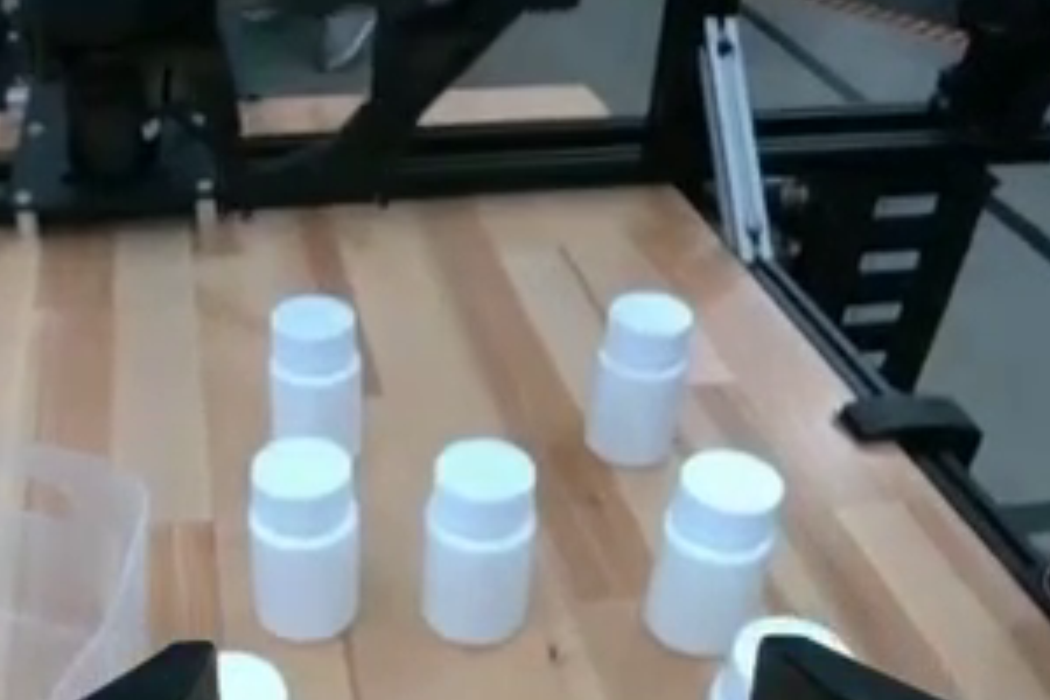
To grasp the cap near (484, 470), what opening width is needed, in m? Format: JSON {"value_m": 0.034}
